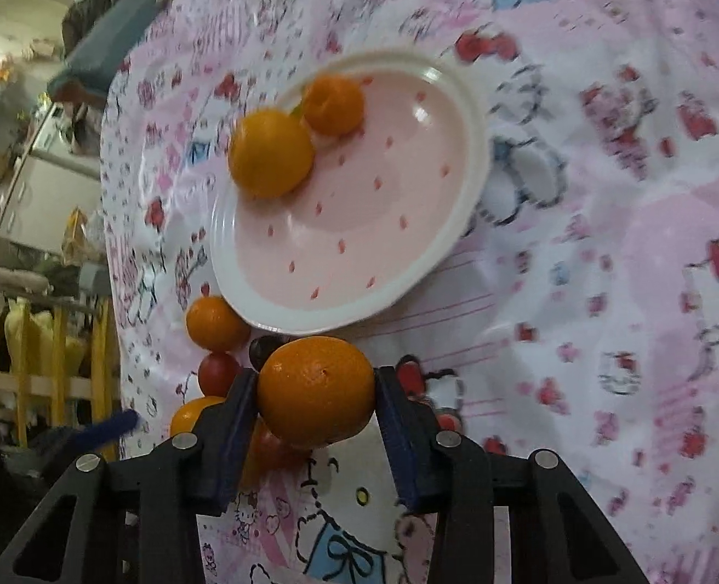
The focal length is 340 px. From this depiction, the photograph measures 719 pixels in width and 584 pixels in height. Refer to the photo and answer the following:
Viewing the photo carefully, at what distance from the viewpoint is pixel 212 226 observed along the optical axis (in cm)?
23.4

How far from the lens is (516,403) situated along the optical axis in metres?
0.119

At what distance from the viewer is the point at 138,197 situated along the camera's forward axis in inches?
12.36

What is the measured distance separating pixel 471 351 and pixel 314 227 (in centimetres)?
12.7

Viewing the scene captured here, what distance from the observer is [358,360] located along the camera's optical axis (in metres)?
0.111

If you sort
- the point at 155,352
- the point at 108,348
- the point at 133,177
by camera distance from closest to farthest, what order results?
the point at 155,352
the point at 133,177
the point at 108,348

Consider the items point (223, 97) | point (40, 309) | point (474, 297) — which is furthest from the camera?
point (40, 309)

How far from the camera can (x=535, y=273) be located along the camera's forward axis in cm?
12.7

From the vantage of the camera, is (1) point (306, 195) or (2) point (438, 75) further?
(1) point (306, 195)

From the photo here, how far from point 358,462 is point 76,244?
2133mm

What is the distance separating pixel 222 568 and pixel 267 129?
12.08 inches

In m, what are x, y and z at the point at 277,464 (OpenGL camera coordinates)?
(-0.044, -0.099, -0.170)

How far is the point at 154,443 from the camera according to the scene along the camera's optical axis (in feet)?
0.757

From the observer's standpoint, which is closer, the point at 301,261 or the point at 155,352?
the point at 301,261

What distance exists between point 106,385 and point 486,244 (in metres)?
1.541

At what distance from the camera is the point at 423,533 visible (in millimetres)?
122

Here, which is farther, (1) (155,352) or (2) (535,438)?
(1) (155,352)

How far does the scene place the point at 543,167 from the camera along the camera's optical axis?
13.5cm

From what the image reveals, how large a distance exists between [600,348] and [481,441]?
6.2 centimetres

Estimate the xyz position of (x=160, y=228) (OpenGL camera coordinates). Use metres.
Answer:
(-0.192, 0.063, -0.285)

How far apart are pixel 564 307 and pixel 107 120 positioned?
58.2cm

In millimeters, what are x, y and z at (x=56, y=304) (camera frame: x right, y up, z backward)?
(-1251, -56, -987)

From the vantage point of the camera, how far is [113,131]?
1.190ft
